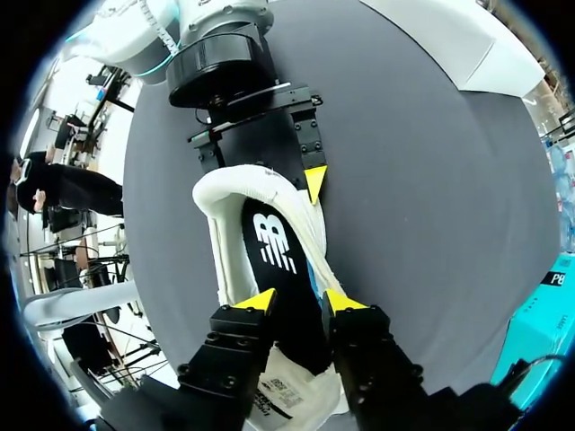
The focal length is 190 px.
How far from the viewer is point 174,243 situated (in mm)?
238

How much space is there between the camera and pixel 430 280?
17.3cm

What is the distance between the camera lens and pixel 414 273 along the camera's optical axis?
178 mm

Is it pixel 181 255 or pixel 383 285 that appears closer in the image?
pixel 383 285

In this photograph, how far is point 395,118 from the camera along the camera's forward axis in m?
0.185

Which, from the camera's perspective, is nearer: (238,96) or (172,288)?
(238,96)

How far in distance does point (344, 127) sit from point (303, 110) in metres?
0.079

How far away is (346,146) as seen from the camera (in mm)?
196

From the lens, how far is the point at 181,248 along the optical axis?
23.5 centimetres

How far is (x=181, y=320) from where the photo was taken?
0.773ft

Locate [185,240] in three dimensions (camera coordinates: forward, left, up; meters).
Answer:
(0.234, 0.165, -0.027)

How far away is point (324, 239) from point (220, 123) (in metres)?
0.157

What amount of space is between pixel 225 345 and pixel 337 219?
0.159m

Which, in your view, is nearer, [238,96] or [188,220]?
[238,96]

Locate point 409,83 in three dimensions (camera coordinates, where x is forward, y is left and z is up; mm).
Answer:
(180, -152, 194)

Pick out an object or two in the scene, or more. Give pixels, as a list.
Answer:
- dark insole [279,260]

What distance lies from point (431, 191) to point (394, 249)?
8.0cm

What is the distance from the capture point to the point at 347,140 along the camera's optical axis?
19.6 centimetres
